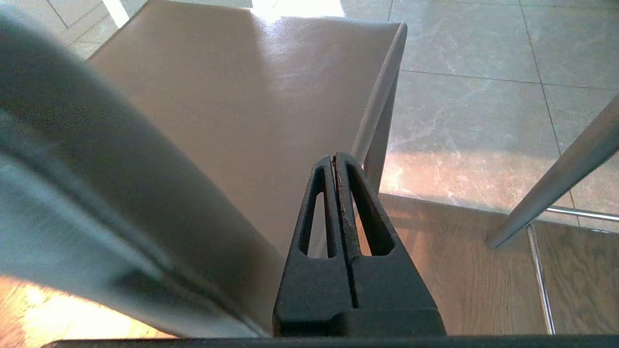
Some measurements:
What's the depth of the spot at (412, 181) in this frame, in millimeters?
about 953 mm

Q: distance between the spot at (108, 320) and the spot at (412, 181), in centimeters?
about 90.3 cm

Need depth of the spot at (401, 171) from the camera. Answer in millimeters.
about 978 mm

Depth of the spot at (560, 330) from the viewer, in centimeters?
about 69.2 cm

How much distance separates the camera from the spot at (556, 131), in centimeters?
about 103.2 cm

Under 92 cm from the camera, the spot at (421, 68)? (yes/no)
no

